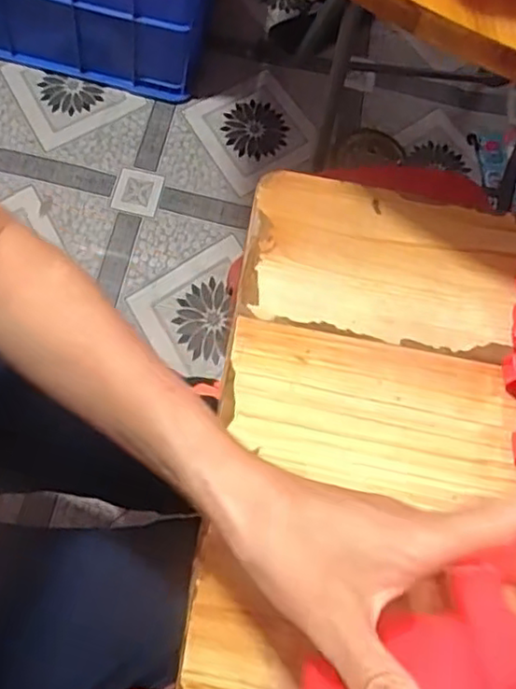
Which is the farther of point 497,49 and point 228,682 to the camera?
point 228,682

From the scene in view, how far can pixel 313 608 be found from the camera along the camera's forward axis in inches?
10.26

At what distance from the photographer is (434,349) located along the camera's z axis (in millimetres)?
457

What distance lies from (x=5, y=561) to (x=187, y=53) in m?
0.865

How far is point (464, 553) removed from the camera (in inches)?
10.82

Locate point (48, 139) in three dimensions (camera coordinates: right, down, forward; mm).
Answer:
(-390, -383, 1081)

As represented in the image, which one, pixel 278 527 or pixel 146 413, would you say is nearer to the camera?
pixel 278 527

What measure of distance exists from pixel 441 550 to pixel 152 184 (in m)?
0.920

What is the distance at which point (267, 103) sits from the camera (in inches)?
46.20

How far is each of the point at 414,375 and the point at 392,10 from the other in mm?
240

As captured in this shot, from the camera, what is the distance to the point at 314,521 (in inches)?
10.87

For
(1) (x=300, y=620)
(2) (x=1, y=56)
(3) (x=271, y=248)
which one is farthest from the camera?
(2) (x=1, y=56)

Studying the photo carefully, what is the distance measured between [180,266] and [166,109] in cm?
33.3

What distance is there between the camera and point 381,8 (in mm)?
340

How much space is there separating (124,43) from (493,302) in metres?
0.880

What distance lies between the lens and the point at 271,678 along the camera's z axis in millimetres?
377

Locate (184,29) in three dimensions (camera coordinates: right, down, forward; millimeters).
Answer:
(-126, -543, 983)

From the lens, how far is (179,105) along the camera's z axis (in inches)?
44.38

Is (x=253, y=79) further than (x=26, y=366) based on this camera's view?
Yes

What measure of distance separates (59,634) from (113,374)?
10.85 inches

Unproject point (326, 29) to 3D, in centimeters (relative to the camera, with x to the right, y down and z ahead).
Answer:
(13.5, -62.0, 113.9)

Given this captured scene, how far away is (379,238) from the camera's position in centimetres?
48.3

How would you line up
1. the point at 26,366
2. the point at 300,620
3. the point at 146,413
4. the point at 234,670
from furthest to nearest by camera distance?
the point at 234,670 > the point at 26,366 > the point at 146,413 > the point at 300,620
